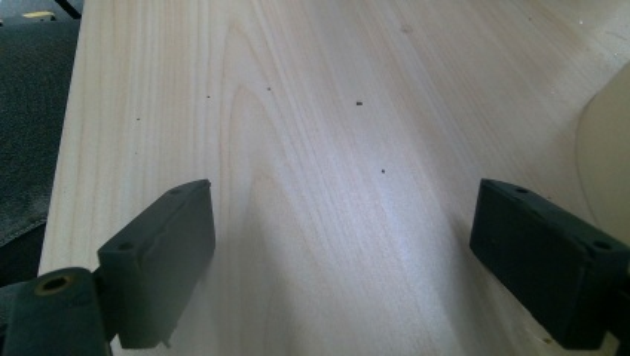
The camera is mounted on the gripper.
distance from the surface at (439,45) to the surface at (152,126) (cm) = 13
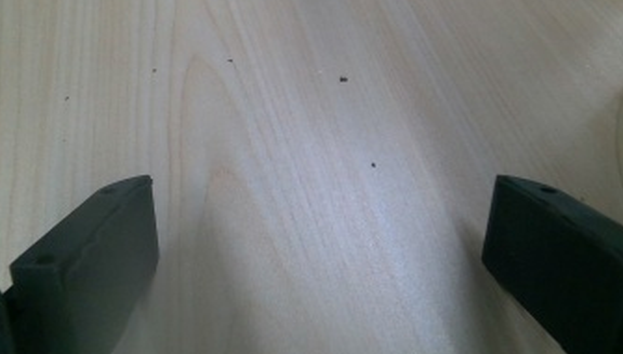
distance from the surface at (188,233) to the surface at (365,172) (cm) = 5
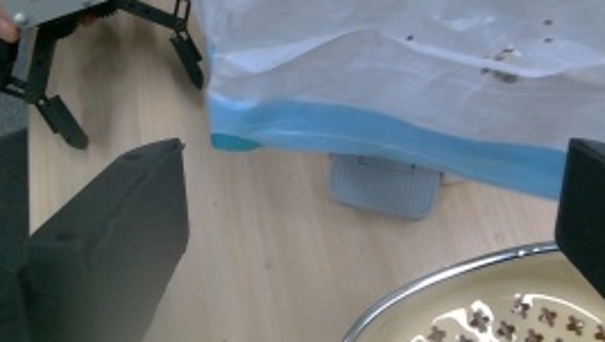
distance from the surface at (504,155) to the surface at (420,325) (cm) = 9
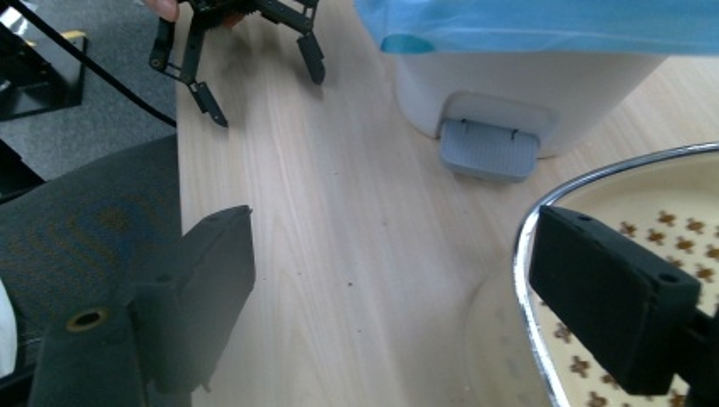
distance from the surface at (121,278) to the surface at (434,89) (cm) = 34
